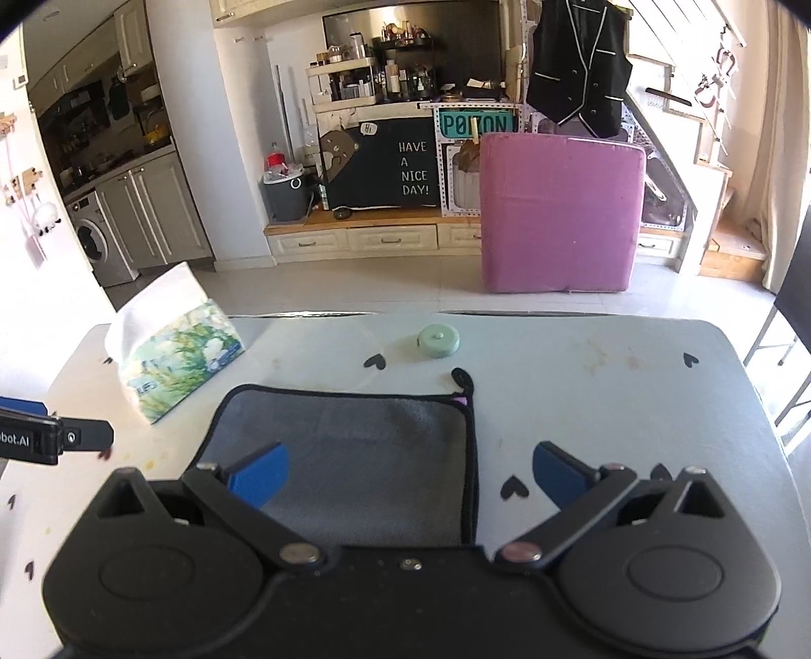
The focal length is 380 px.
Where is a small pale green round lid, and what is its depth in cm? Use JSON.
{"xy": [437, 341], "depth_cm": 46.7}
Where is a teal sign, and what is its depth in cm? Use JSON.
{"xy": [454, 122], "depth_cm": 149.1}
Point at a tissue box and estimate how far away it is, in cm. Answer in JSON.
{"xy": [195, 346], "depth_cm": 42.8}
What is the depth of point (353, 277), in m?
1.962
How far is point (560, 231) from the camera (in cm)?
154.2
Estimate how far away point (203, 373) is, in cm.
44.9
